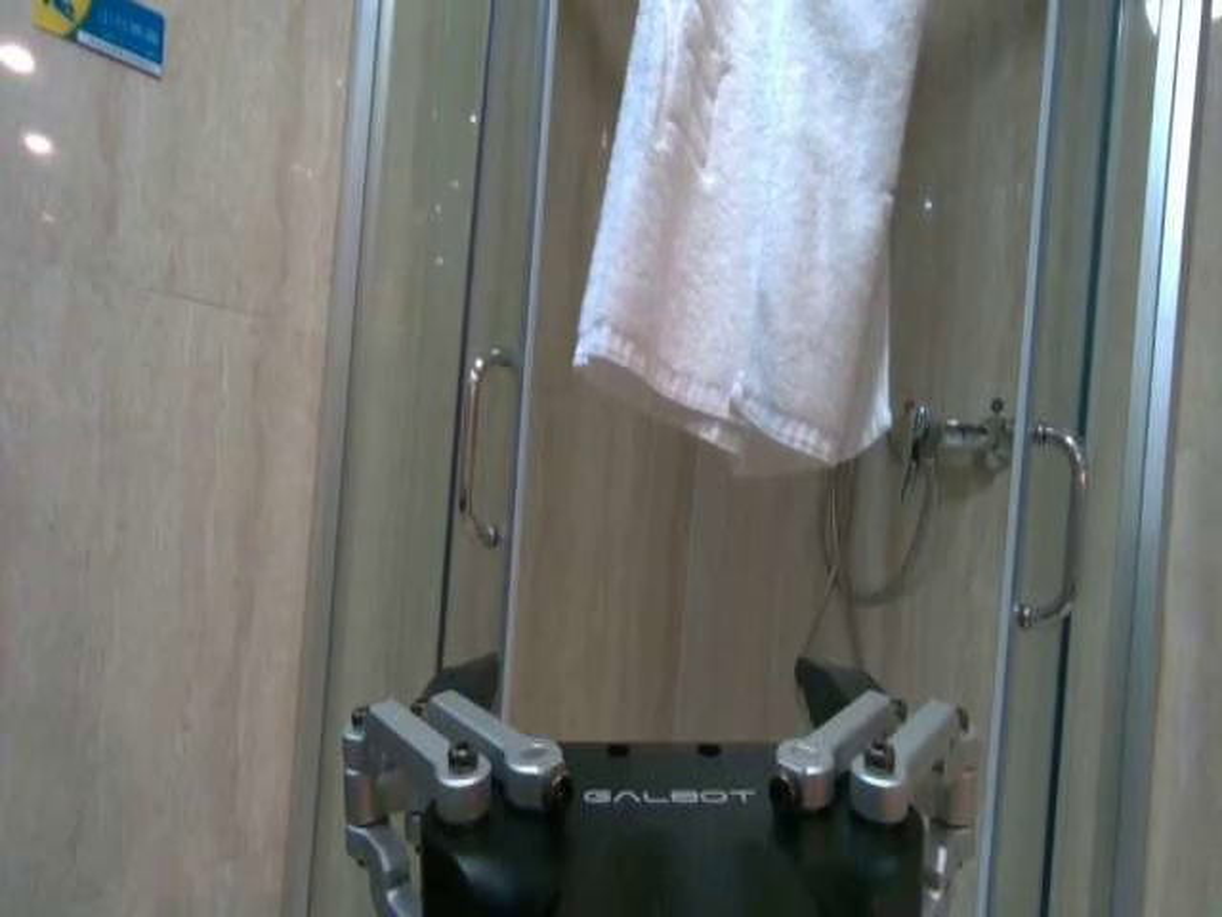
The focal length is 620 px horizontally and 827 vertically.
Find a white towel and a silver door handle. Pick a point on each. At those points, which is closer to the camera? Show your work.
White towel: pixel (736, 304), depth: about 47.3 cm
Silver door handle: pixel (1028, 616), depth: about 60.2 cm
Compare the depths: 47.3 < 60.2
Answer: white towel
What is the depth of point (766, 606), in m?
1.252
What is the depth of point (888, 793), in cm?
12.7
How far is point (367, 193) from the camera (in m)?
0.923
